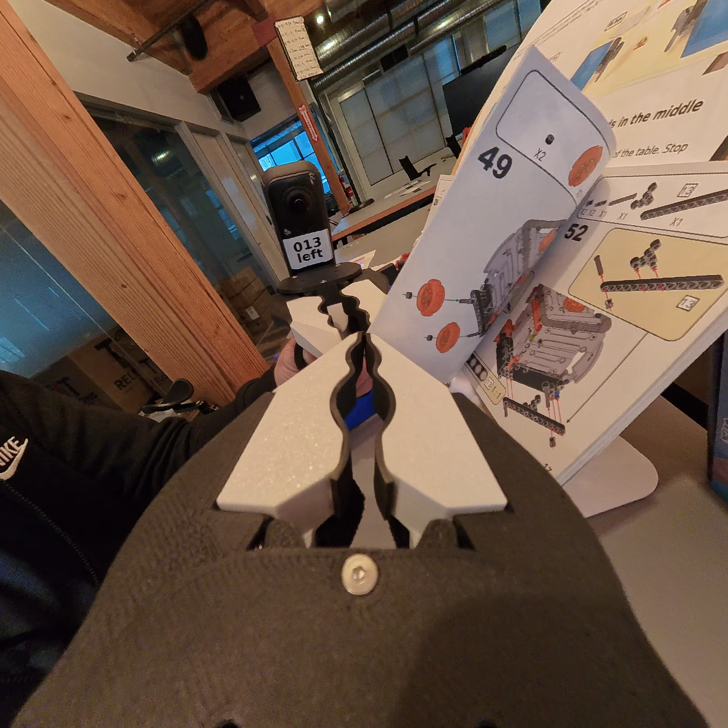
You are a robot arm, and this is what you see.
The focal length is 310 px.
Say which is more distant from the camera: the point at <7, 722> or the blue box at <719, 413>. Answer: Farther: the point at <7, 722>
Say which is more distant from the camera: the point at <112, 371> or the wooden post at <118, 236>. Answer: Farther: the point at <112, 371>
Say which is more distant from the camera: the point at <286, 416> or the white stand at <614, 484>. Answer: Farther: the white stand at <614, 484>
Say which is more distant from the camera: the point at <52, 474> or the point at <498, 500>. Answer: Farther: the point at <52, 474>
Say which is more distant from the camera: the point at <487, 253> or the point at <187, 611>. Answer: Farther: the point at <487, 253>
